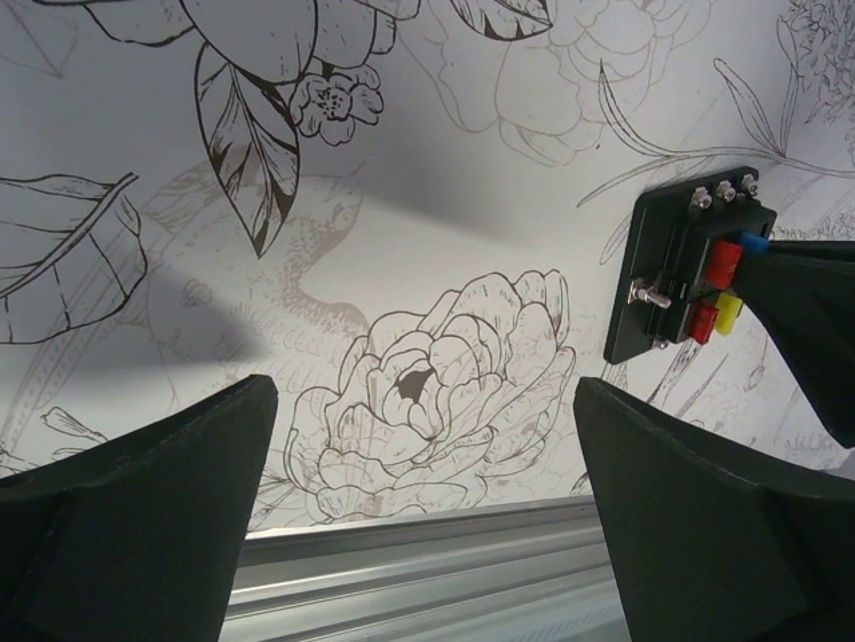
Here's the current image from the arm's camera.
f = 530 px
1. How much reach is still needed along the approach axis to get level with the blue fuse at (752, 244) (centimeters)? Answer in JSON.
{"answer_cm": 7.5}
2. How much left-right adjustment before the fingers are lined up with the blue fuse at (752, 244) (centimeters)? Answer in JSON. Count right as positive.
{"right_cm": 13.6}
